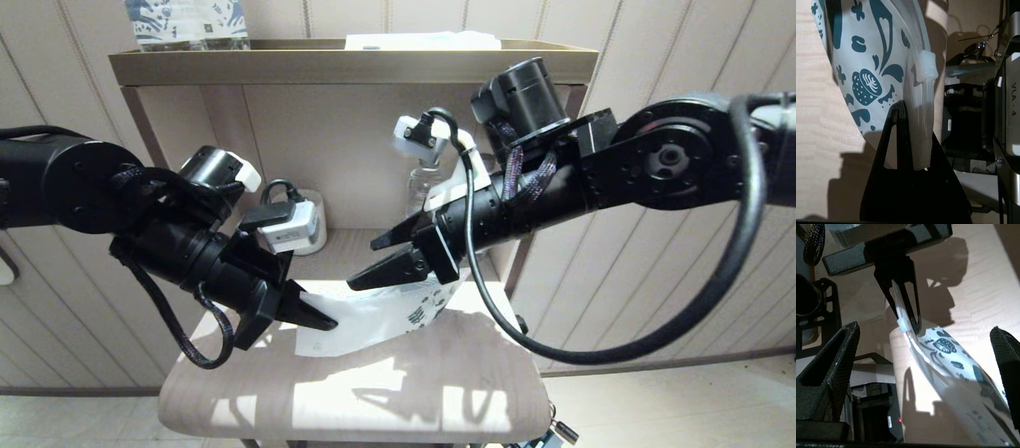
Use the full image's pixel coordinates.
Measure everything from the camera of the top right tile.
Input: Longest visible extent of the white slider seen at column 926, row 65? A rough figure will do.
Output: around 12 millimeters
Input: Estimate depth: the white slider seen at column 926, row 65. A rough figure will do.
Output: around 81 millimeters
